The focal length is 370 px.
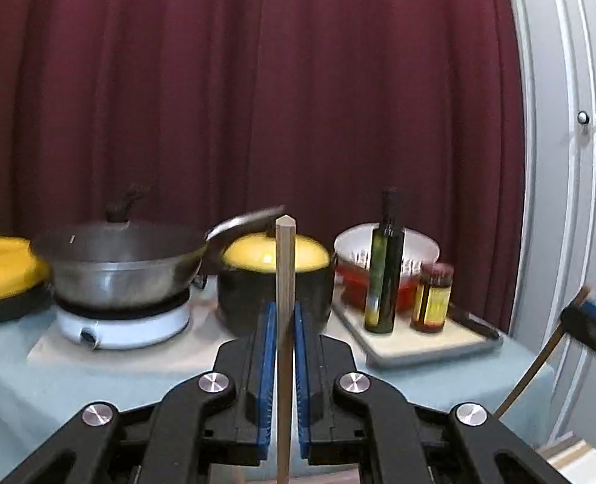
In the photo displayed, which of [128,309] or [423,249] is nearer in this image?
[128,309]

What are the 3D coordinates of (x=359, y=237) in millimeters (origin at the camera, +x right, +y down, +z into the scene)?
(145, -10, 875)

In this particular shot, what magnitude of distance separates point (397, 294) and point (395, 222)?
13.5 centimetres

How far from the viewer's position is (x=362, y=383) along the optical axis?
0.264ft

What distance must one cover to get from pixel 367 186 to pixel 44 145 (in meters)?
0.88

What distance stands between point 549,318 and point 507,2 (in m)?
0.96

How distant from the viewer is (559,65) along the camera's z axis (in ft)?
2.67

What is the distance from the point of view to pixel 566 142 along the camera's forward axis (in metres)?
0.84

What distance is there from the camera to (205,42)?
853 mm

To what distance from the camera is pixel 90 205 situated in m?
0.87

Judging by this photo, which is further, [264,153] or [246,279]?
[264,153]

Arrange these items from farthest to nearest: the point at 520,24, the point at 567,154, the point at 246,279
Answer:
the point at 520,24 > the point at 567,154 > the point at 246,279

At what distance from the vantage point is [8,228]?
31.65 inches

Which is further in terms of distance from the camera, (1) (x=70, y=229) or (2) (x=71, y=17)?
(2) (x=71, y=17)

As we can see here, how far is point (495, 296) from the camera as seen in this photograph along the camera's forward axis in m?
0.97

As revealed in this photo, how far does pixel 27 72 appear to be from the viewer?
2.418ft

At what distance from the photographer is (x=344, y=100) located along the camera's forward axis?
3.090ft

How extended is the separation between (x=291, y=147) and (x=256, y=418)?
2.948 feet

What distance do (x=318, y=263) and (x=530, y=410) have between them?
0.52 metres

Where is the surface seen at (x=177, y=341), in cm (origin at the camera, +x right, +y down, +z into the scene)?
(-21.0, 17.6, 61.6)

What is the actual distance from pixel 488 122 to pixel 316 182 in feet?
1.65

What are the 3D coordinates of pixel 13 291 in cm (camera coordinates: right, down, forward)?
(-48.8, 9.3, 50.2)

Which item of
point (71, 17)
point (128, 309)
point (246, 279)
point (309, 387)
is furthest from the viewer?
point (71, 17)
